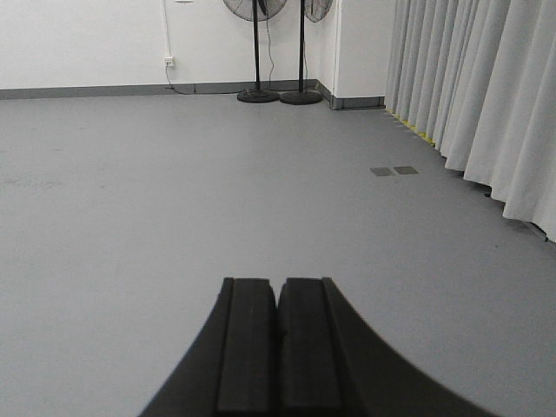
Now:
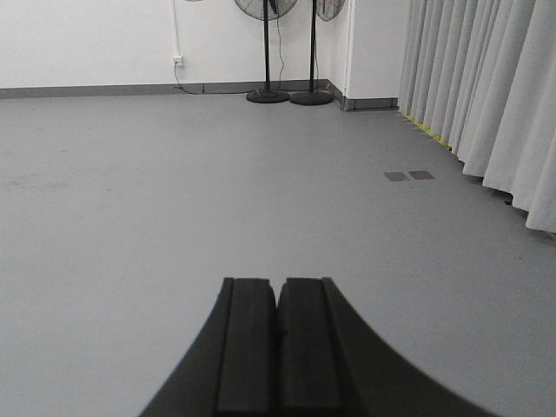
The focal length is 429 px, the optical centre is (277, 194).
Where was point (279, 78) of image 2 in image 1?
[269, 78]
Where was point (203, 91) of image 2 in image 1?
[195, 91]
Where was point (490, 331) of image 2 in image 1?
[466, 313]
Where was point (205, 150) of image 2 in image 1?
[197, 148]
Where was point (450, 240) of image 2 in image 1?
[431, 230]
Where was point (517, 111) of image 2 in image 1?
[494, 107]
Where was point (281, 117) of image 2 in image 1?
[271, 116]
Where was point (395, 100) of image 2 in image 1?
[382, 99]
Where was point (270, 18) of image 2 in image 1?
[260, 19]
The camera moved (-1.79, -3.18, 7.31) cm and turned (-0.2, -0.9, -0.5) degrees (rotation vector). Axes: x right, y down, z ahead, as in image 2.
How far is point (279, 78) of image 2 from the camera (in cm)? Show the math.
Same point in image 1: (269, 78)
Lens distortion: small
Corrected for the turn = (269, 78) rotated by (0.2, 0.9, 0.5) degrees = (277, 76)
Disparity in x = 277 - 279 = -2 px, too small to triangulate
Depth ≈ 398.2 cm
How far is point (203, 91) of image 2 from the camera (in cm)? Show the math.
Same point in image 1: (195, 91)
Lens distortion: small
Corrected for the turn = (195, 91) rotated by (0.2, 0.9, 0.5) degrees = (203, 89)
Disparity in y = 89 - 91 = -2 px, too small to triangulate
Depth ≈ 402.8 cm
